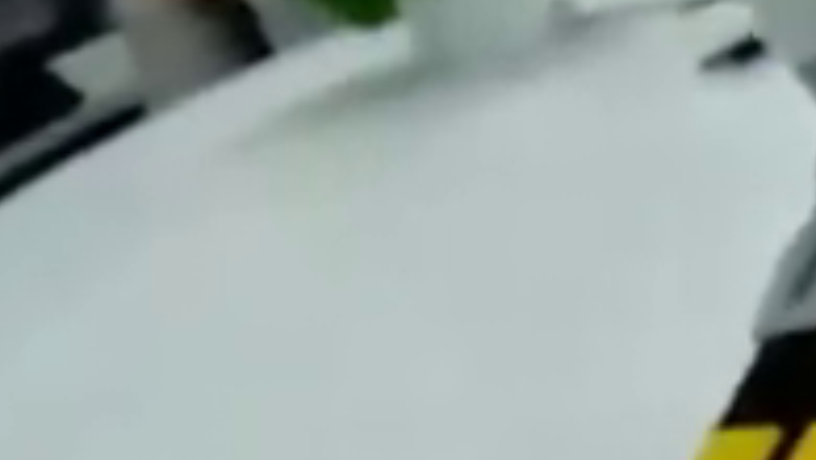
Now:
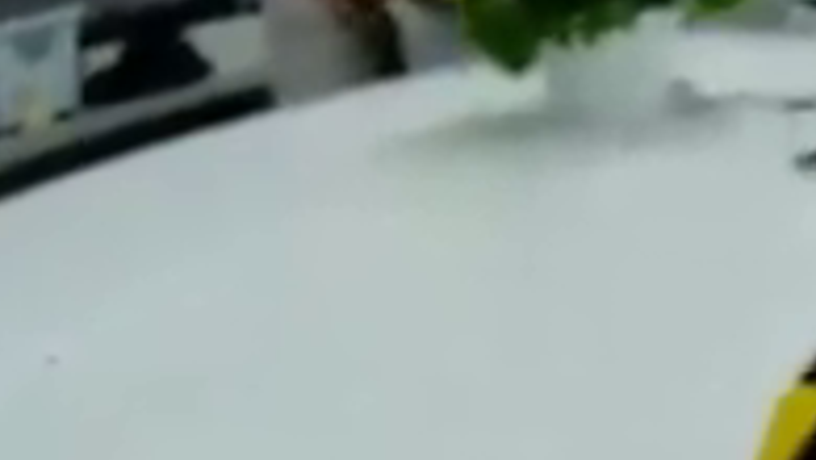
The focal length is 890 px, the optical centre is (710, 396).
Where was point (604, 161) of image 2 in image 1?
[486, 103]
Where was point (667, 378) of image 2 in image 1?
[593, 370]
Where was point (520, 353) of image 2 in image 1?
[403, 368]
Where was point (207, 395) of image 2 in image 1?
out of view
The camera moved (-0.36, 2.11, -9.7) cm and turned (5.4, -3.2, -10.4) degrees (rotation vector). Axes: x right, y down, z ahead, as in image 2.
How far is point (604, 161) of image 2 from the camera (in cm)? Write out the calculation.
Match in image 1: (486, 103)
Lens distortion: too large to triangulate
Depth by eye ~ 77.2 cm
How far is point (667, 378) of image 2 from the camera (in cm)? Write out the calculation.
Match in image 1: (593, 370)
Lens distortion: small
With the camera's turn undone = (593, 370) rotated by (-5.4, 3.2, 10.4) degrees = (642, 437)
Parallax in y = 437 - 378 = 59 px
Pixels from centre = 437 - 396 = 41 px
Depth = (focal length * move down - pixels from centre * move ahead) / parallax = (890 * 2.11 - 41 * (-9.7)) / 59 = (1877.9 - (-397.7)) / 59 = 2275.6 / 59 = 38.6 cm
